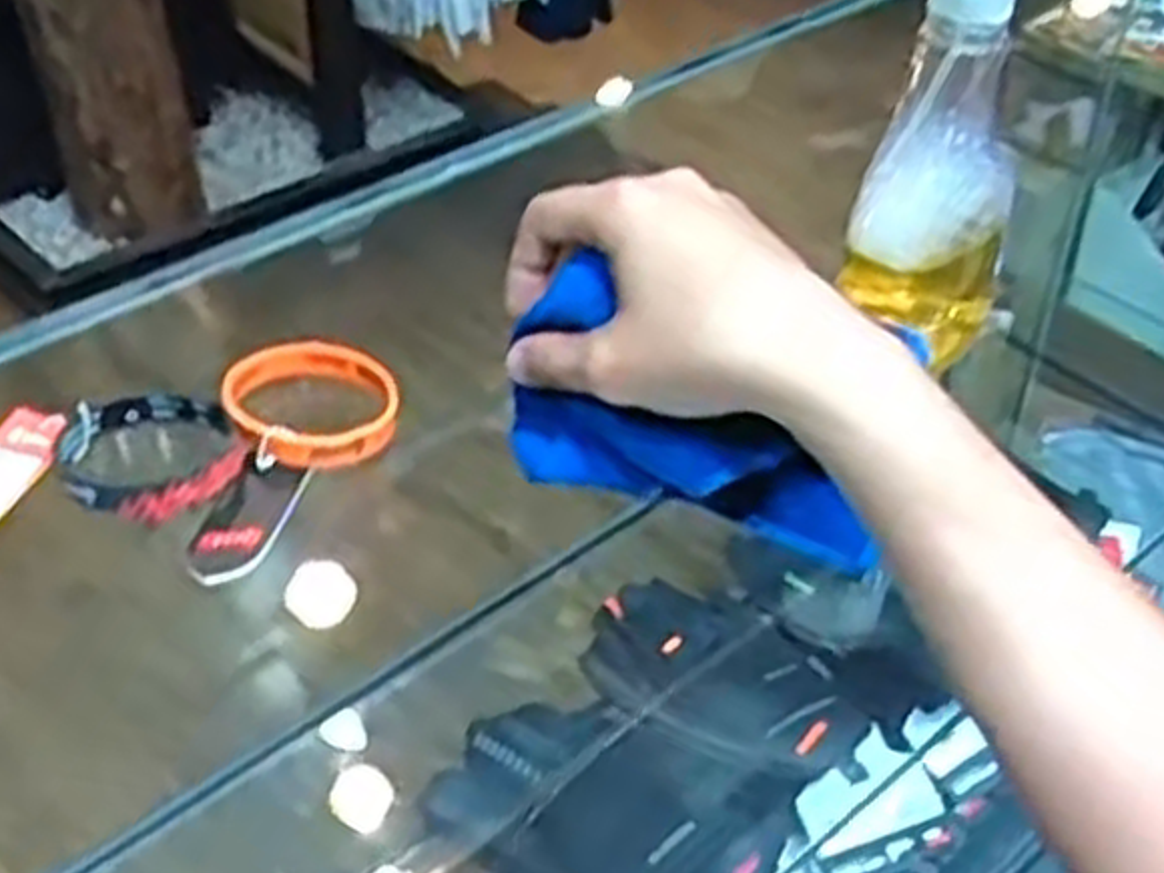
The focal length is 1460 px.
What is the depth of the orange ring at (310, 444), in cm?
57.9
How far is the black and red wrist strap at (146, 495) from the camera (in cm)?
55.2
